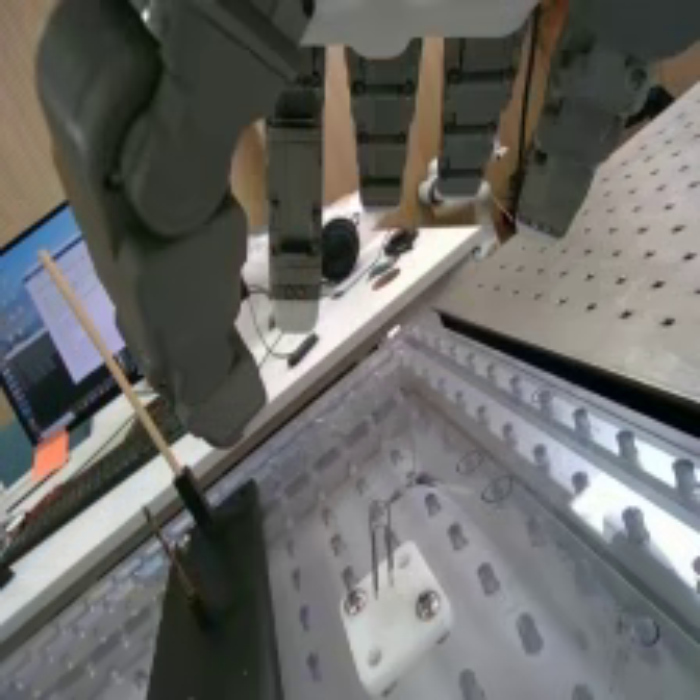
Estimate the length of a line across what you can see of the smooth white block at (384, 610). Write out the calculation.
Real span ≈ 3.8 cm
Edge pixels: (361, 584), (423, 654)
Apparent span = √((423 - 361)² + (654 - 584)²) = 94 px
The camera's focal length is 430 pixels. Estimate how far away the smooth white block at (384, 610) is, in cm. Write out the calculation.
Depth = focal length · real span / apparent span = 430 · 3.8 / 94 = 17.4 cm
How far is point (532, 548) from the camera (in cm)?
17.0
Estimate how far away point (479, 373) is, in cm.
28.3
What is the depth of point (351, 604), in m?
0.19
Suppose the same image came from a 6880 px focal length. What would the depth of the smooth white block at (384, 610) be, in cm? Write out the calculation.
Depth = focal length · real span / apparent span = 6880 · 3.8 / 94 = 278.1 cm
